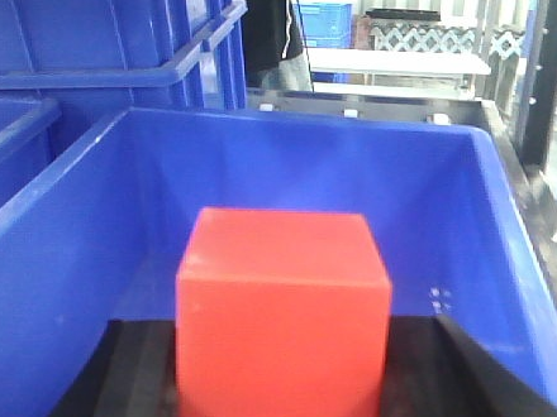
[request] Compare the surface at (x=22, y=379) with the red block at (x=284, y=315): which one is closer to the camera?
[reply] The red block at (x=284, y=315).
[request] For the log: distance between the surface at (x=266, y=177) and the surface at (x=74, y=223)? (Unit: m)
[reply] Around 0.194m.
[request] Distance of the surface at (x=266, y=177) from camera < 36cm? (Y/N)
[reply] N.
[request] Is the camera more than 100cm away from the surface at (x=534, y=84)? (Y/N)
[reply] N.
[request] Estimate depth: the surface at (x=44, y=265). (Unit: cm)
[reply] Around 46.0cm.
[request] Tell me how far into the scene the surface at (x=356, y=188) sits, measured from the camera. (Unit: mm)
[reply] Around 608mm.
